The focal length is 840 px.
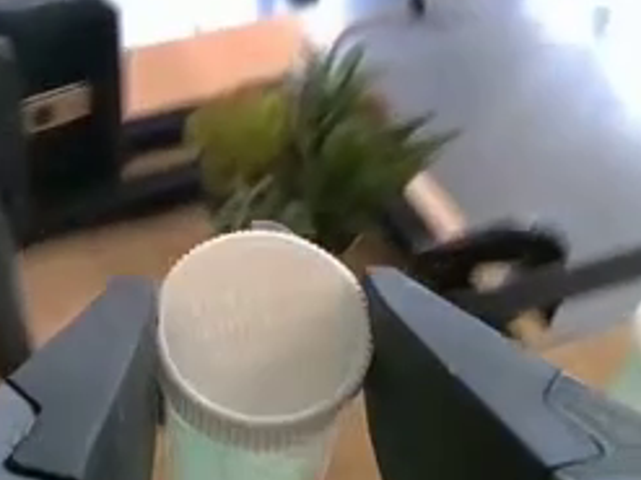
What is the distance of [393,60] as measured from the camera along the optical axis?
83.80 inches

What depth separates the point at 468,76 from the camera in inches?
82.52

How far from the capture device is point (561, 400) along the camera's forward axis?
76 millimetres

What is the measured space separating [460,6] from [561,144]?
0.589 m

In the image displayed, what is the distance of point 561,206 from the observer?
1.795 metres

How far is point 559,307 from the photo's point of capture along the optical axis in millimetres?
248

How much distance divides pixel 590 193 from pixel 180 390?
71.81 inches

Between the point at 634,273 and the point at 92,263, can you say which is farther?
the point at 92,263

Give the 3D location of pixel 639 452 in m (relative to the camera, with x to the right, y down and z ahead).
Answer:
(0.023, 0.015, 0.068)

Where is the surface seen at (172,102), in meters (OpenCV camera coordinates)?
(-0.104, -0.096, 0.572)

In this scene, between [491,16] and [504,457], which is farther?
[491,16]

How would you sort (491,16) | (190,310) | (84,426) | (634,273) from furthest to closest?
(491,16)
(634,273)
(190,310)
(84,426)

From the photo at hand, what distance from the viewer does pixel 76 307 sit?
17.71 inches

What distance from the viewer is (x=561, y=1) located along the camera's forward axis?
7.718 feet

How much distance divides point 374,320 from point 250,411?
17 millimetres

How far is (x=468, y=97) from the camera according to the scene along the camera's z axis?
2037 millimetres

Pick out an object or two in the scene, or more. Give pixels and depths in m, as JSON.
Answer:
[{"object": "teal white-capped medicine bottle", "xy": [253, 382], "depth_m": 0.098}]

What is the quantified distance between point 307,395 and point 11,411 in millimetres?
40
